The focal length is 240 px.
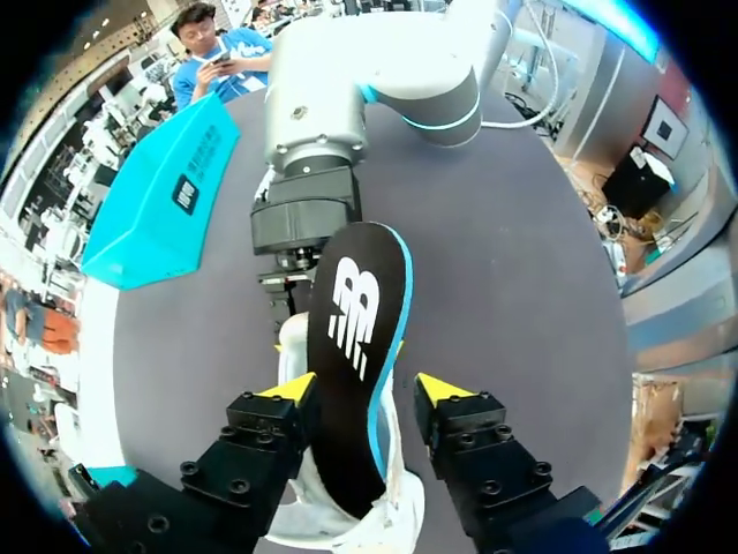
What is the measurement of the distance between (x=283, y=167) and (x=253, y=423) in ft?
0.622

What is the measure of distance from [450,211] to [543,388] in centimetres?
24.9

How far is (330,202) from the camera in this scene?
0.444 ft

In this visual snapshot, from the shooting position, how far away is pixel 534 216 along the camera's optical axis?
0.278m

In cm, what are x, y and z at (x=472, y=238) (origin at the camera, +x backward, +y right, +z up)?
(-27.9, 13.0, 5.5)

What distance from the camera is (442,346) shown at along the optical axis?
0.242 meters

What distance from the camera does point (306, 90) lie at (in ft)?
0.500

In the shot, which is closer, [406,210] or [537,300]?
[537,300]

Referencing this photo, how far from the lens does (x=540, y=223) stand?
0.273 metres

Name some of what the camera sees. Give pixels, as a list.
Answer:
- insole (352, 335)

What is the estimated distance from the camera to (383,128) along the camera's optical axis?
1.221ft

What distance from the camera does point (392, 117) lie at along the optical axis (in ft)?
1.258

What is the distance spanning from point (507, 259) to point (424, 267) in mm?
108

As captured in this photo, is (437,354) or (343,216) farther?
(437,354)

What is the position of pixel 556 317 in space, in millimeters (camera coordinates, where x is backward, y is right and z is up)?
(-229, 230, -43)

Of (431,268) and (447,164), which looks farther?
(447,164)

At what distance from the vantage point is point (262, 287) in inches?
11.57

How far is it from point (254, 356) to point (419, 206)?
0.925 feet
